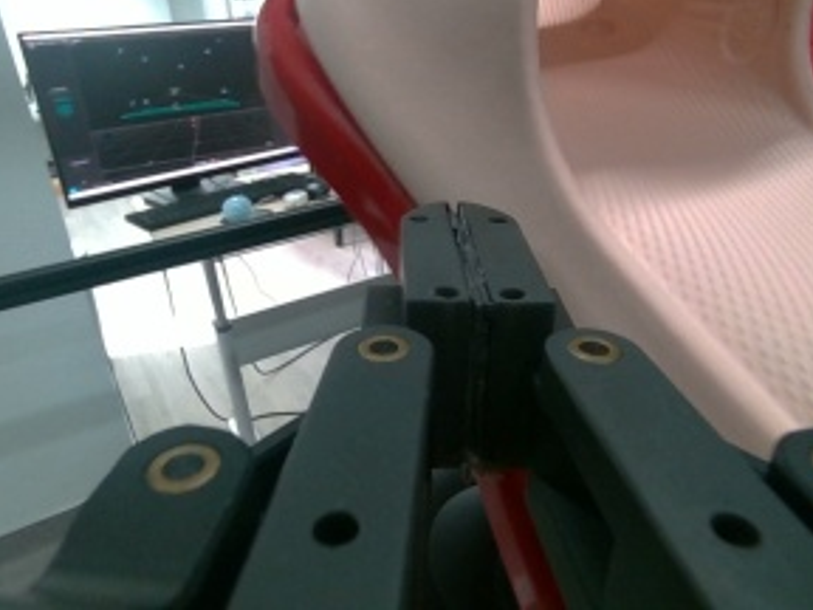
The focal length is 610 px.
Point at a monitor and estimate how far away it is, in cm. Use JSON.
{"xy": [151, 108], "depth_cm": 138.9}
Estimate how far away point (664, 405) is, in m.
0.067
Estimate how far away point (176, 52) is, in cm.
140.5
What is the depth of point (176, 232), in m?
1.266
